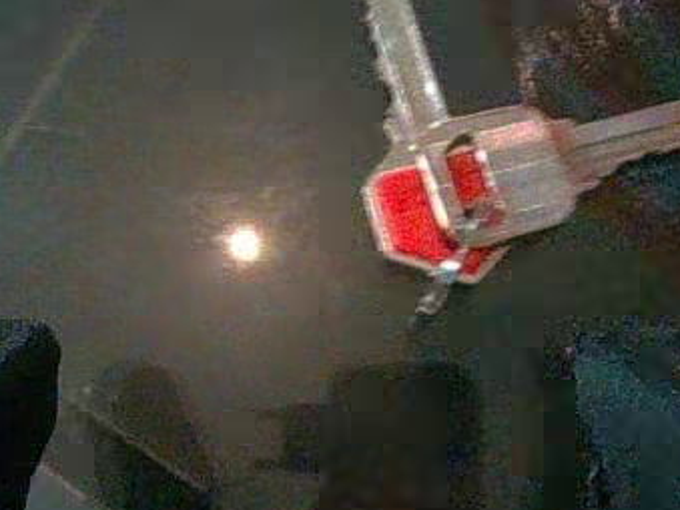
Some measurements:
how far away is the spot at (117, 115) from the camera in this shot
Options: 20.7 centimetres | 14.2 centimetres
14.2 centimetres
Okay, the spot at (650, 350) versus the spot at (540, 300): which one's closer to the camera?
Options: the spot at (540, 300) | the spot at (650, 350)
the spot at (650, 350)
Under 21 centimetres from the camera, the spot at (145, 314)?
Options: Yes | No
Yes
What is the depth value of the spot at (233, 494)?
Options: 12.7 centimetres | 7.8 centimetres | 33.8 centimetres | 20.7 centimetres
12.7 centimetres
